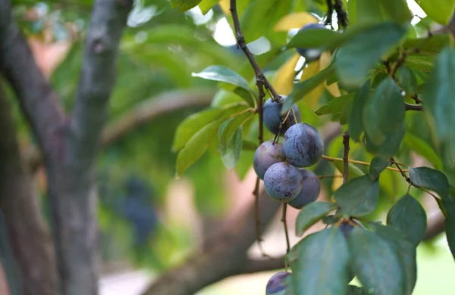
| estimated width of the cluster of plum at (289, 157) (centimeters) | 4 |
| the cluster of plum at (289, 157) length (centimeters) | 7 |
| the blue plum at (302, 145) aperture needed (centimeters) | 3 |
